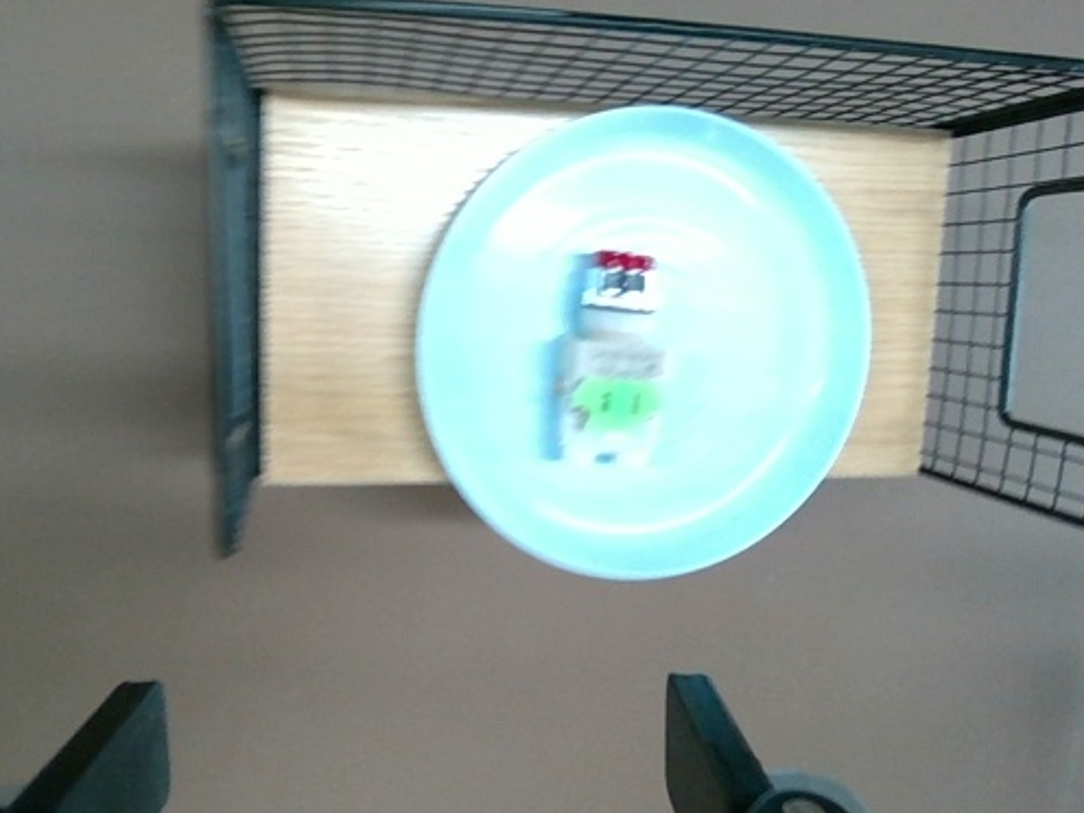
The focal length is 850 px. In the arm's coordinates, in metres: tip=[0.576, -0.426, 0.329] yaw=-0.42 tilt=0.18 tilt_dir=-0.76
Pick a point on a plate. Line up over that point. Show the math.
Plate: at (761, 317)
Going straight down, the gripper lands at: (371, 470)
Error right in the image ≈ 0.161 m
Error up in the image ≈ 0.057 m
Image right, in the arm's axes = (cos(yaw), sin(yaw)) = (cos(-0.42), sin(-0.42)) = (0.913, -0.408)
Image up, in the arm's axes = (-sin(yaw), cos(yaw)) = (0.408, 0.913)
Move = error right × image right + error up × image up = 0.161 × (0.913, -0.408) + 0.057 × (0.408, 0.913) = (0.170, -0.014) m
Target = tip + move = (0.576, -0.426) + (0.170, -0.014) = (0.746, -0.440) m
Distance to move = √(0.170² + (-0.014)²) = 0.171 m
Lined up to begin with (within 0.02 m)? 0.171 ≥ 0.02, so no
